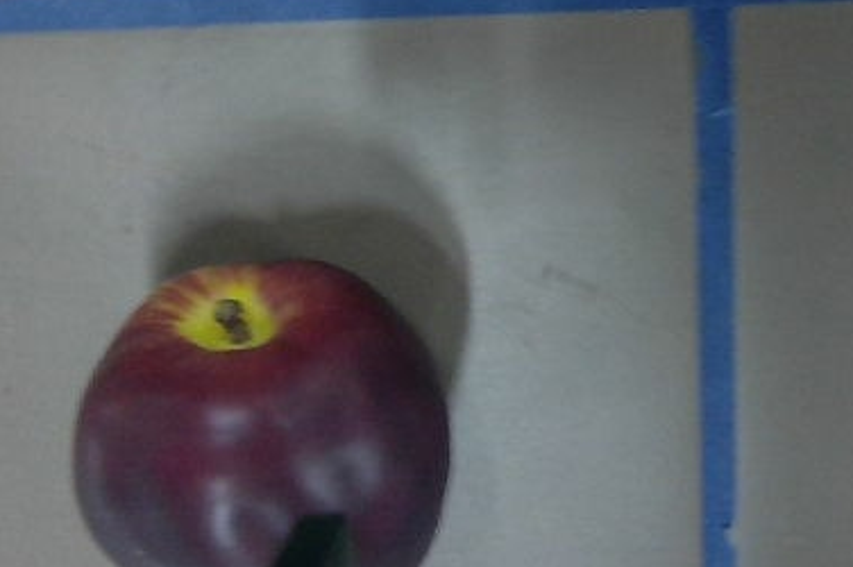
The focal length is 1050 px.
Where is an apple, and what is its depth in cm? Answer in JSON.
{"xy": [264, 395], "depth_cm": 21.1}
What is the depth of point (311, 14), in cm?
23.5
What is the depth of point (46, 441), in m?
0.26
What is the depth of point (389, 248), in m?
0.25
